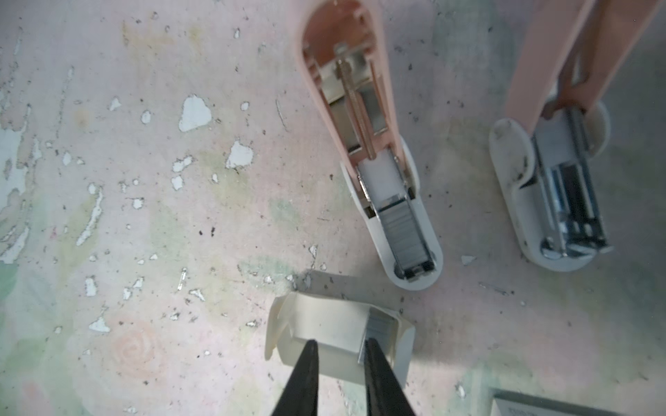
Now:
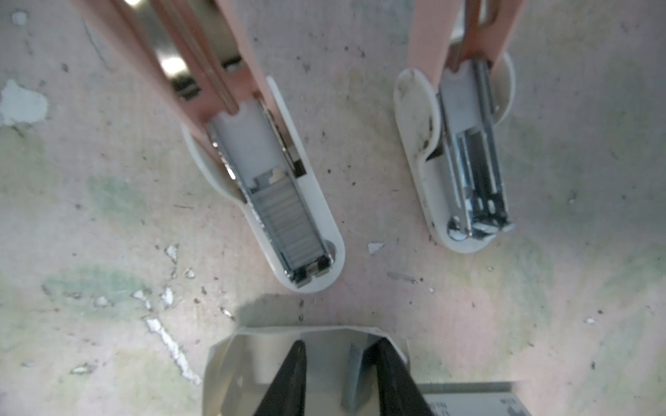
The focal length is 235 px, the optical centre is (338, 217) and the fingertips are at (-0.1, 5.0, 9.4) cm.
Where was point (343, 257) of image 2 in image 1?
[441, 265]
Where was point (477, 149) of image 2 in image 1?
[572, 179]
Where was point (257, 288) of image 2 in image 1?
[369, 283]
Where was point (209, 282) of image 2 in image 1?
[335, 274]
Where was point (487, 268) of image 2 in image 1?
[585, 290]
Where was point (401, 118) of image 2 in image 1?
[495, 154]
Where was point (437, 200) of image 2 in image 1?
[530, 222]
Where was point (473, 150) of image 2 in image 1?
[568, 180]
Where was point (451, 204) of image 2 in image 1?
[544, 226]
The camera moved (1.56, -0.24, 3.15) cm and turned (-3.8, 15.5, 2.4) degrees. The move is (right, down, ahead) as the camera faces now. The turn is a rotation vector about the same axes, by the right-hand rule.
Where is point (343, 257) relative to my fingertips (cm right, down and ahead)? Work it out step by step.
In image 1: (441, 265)
Lens distortion: small
Without the rotation = (441, 265) rotated by (3.8, -15.5, -2.4) degrees = (372, 243)
Shift in x = 372 - 343 = 29 px
Pixels from centre = 372 - 338 = 34 px
Depth = (focal length * move right - pixels from centre * move ahead) / shift = (235 * 1.56 - 34 * 3.15) / 29 = (366.6 - 107.1) / 29 = 259.5 / 29 = 8.9 cm
Right of the camera = (x - centre x) * depth / focal length = (343 - 338) * 8.9 / 235 = 0.2 cm
Down from the camera = (y - centre y) * depth / focal length = (257 - 217) * 8.9 / 235 = 1.5 cm
From the fingertips = (right, down, depth) - fingertips = (0.2, 1.5, 8.9) - (-0.1, 5.0, 9.4) = (0.3, -3.5, -0.5) cm
Between the fingers? no
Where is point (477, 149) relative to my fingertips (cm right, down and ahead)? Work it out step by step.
In image 1: (572, 179)
Lens distortion: small, but non-square pixels can throw off triangulation
Depth ~ 7.8 cm
Right of the camera ~ 4.6 cm
Down from the camera ~ -2.1 cm
From the fingertips = (right, down, depth) - fingertips = (4.6, -2.1, 7.8) - (-0.1, 5.0, 9.4) = (4.7, -7.1, -1.6) cm
Between the fingers? no
